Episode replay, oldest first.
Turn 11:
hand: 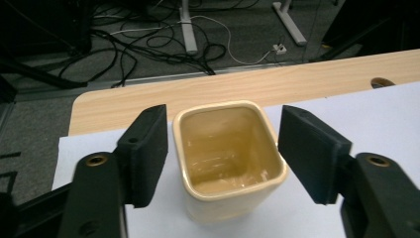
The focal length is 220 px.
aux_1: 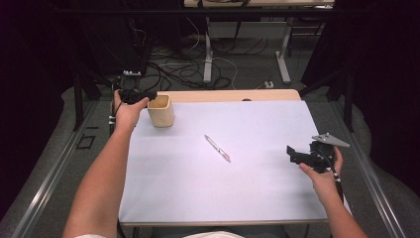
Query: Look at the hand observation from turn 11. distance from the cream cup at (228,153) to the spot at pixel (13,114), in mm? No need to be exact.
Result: 1232 millimeters.
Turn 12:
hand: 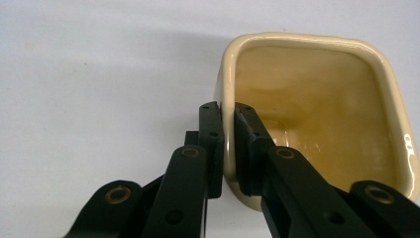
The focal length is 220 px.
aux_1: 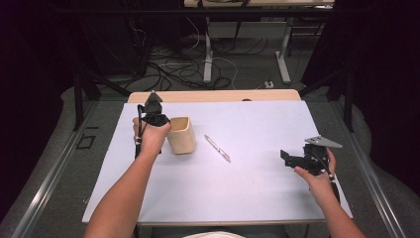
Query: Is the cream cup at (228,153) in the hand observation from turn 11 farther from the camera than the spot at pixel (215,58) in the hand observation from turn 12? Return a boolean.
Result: True
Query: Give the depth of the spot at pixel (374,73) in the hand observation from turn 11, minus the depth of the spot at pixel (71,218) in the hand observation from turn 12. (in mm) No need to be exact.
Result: 240 millimeters.
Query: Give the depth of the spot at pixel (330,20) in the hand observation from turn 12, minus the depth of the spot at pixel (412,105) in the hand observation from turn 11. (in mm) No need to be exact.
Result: -112 millimeters.
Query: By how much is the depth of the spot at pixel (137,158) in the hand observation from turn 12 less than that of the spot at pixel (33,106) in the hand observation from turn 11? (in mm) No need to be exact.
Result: 855 millimeters.
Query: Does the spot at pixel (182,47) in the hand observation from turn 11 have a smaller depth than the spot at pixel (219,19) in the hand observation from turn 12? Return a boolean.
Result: False
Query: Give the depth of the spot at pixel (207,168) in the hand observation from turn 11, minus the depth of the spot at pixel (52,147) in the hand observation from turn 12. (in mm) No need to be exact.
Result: 80 millimeters.
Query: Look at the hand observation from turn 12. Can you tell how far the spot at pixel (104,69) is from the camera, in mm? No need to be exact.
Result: 190 millimeters.
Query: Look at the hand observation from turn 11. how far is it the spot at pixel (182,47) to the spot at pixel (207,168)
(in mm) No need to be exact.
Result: 1211 millimeters.
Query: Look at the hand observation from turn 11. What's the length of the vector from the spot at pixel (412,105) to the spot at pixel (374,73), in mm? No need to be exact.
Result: 97 millimeters.
